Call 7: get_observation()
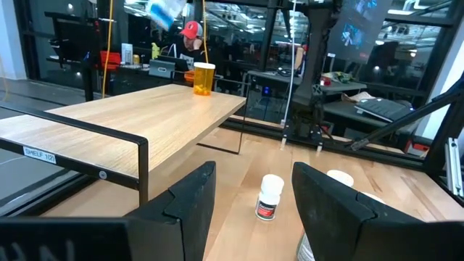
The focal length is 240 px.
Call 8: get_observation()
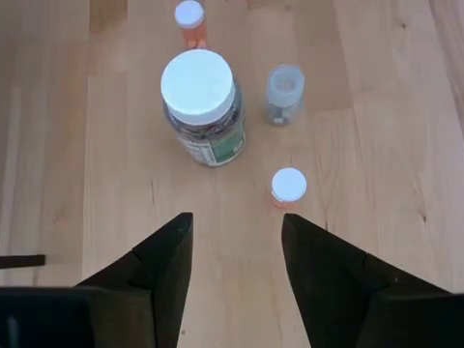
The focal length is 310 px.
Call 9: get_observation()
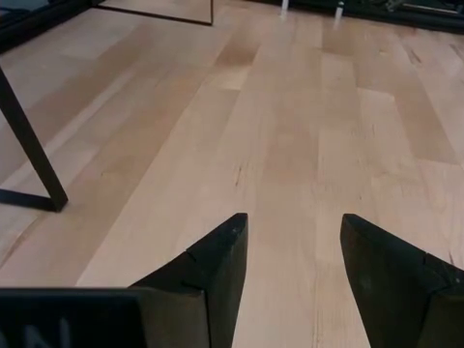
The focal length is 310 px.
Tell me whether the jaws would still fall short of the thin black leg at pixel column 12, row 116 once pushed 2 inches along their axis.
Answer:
yes
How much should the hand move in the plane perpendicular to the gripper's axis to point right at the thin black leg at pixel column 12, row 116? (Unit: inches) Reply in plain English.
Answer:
5.7 inches to the left and 1.2 inches up to line up with the thin black leg at pixel column 12, row 116.
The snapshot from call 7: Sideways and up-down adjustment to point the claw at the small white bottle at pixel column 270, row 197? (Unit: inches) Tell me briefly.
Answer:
Just 1.8 inches to the right and 6.5 inches down.
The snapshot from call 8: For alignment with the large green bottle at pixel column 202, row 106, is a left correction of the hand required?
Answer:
yes
